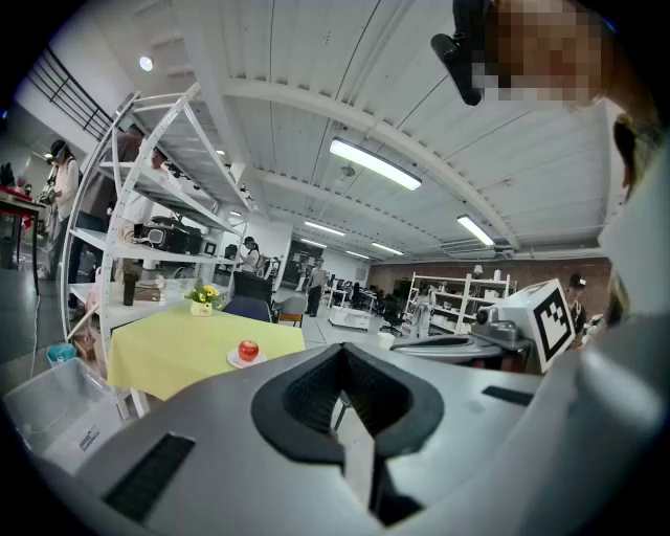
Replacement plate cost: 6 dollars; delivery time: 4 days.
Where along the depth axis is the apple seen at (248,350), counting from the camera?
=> 0.50 m
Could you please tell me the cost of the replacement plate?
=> The replacement plate costs 6 dollars.
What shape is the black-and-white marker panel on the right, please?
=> The marker panel is roughly square.
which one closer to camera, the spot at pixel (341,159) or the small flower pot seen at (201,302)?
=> the small flower pot seen at (201,302)
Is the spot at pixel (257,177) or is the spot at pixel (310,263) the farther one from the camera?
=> the spot at pixel (310,263)
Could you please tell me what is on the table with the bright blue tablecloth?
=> The tablecloth is actually yellow-green rather than blue, and it has a red apple on a white plate and a small pot of yellow flowers on it.
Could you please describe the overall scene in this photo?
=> This is a wide fisheye view of a large indoor workspace with a white ceiling, bright lights and metal shelving. A table with a yellow-green cloth holds a fruit on a plate and a small pot of flowers, and a gripper fills the foreground. Several people can be seen around the room.
